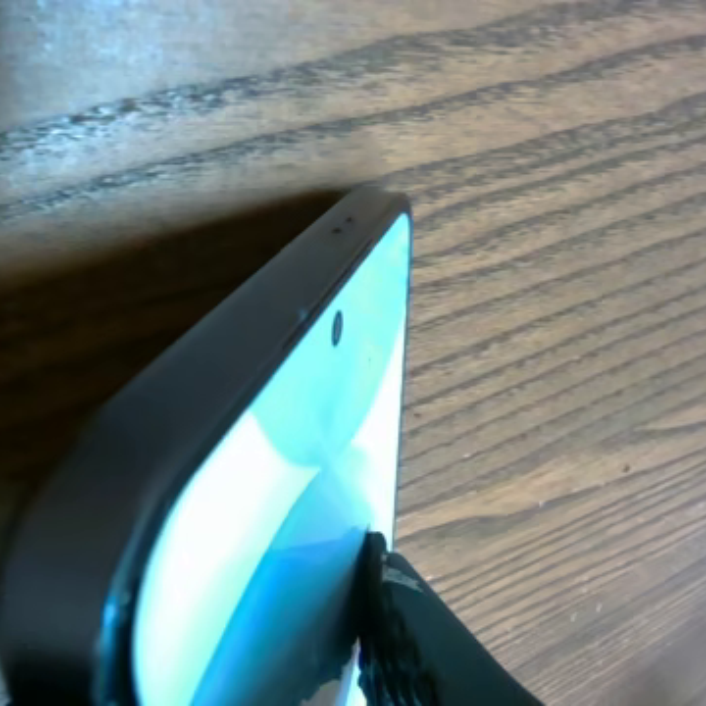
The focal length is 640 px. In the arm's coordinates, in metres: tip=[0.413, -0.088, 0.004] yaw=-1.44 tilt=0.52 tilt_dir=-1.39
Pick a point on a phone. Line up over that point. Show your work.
Phone: pixel (212, 503)
Going straight down, the gripper lands at: (283, 579)
Error right in the picture ≈ -0.019 m
Error up in the picture ≈ 0.037 m
Picture right, in the arm's axes = (cos(yaw), sin(yaw)) = (cos(-1.44), sin(-1.44)) = (0.130, -0.991)
Picture up, in the arm's axes = (-sin(yaw), cos(yaw)) = (0.991, 0.130)
Move = error right × picture right + error up × picture up = -0.019 × (0.130, -0.991) + 0.037 × (0.991, 0.130) = (0.034, 0.024) m
Goal = tip + move = (0.413, -0.088) + (0.034, 0.024) = (0.447, -0.064) m
Distance to move = √(0.034² + 0.024²) = 0.042 m
Lined up before moving (within 0.02 m)? 0.042 ≥ 0.02, so no
